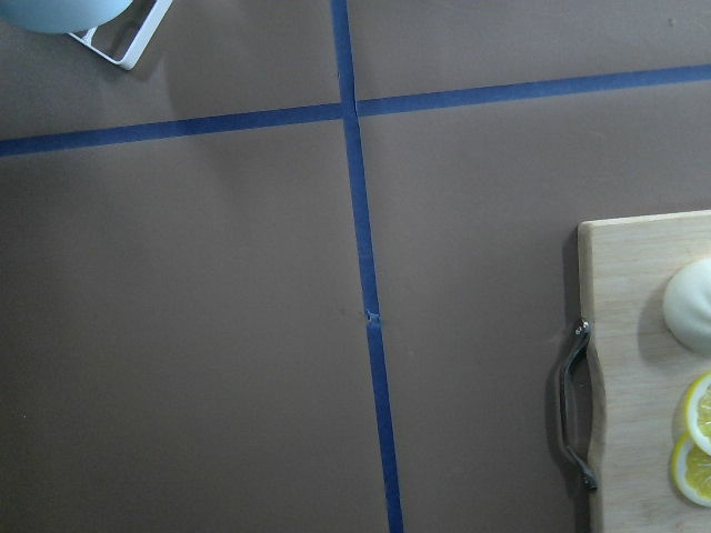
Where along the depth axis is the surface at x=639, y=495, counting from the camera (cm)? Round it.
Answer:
Roughly 34 centimetres.
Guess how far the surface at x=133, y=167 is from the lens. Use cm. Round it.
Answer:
Roughly 32 centimetres.
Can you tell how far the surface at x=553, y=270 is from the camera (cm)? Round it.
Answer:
Roughly 34 centimetres.
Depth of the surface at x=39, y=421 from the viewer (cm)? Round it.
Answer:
Roughly 34 centimetres.
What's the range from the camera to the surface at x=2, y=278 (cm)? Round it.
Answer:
Roughly 33 centimetres.
